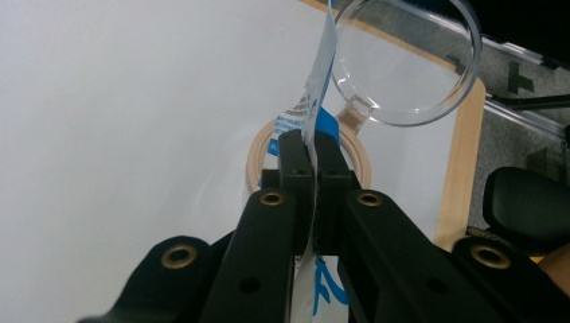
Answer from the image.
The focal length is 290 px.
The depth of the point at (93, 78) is 11.1 inches.
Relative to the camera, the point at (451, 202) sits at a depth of 12.2 inches.
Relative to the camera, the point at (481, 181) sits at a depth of 43.2 inches.
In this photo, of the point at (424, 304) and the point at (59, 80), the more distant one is the point at (59, 80).
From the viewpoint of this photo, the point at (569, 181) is 43.1 inches away.
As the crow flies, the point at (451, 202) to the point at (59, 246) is 14.3 inches.
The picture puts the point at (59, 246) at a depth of 8.8 inches.
